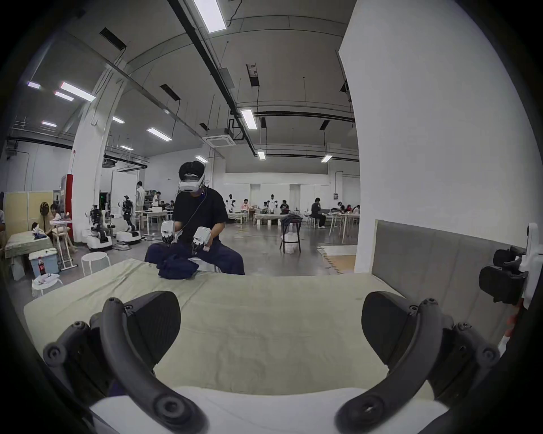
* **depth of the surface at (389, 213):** 96 cm
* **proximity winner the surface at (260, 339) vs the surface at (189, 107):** The surface at (260, 339)
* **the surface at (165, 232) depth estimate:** 100 cm
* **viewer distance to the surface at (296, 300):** 71 cm
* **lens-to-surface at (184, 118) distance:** 620 cm
